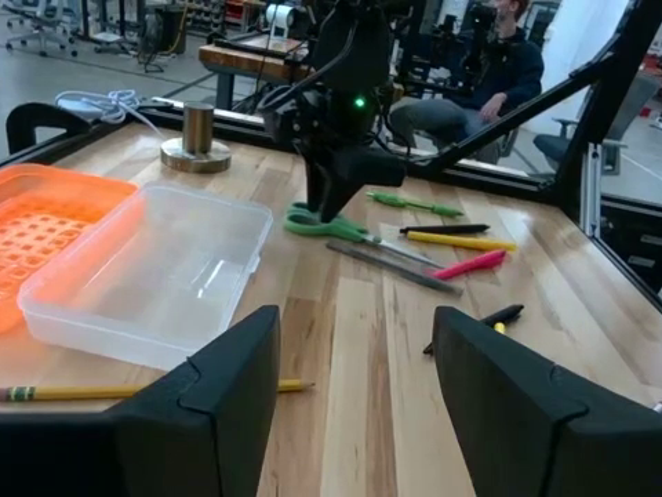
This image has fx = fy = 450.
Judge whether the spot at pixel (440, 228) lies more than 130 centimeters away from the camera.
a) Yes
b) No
b
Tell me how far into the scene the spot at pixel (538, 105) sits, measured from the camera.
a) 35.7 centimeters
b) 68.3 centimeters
b
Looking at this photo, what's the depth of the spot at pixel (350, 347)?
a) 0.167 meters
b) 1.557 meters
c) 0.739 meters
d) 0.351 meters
d
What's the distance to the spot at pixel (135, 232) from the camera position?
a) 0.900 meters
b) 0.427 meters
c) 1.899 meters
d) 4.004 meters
b
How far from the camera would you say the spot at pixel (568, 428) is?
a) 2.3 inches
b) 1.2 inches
a
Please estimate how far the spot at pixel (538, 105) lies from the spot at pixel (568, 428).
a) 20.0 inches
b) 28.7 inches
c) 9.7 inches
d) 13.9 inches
b
